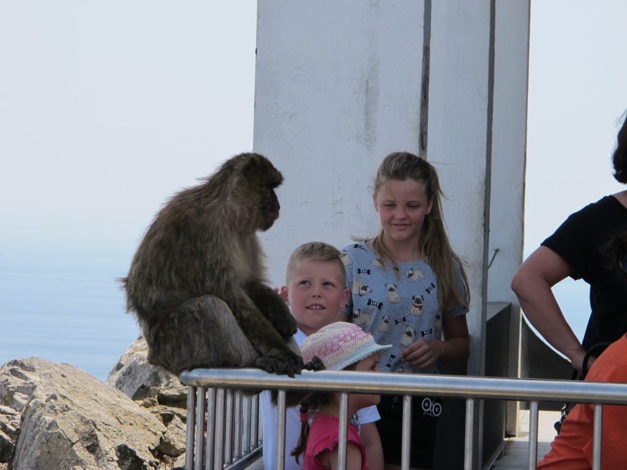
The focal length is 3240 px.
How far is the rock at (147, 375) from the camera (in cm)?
848.2
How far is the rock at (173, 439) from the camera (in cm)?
781.8
